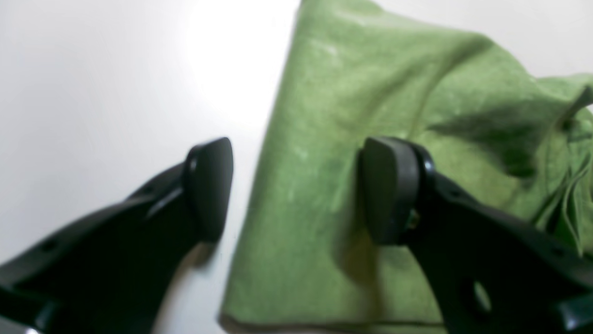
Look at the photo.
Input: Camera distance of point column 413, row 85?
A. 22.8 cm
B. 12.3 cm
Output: B
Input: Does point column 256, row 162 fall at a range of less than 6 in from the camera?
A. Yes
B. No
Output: A
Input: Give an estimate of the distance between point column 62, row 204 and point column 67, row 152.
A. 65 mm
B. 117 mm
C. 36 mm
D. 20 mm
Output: D
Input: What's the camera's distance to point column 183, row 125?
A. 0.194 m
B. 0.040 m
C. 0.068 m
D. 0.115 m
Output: D
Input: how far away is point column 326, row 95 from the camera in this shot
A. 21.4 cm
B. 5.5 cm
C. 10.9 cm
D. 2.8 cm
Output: C
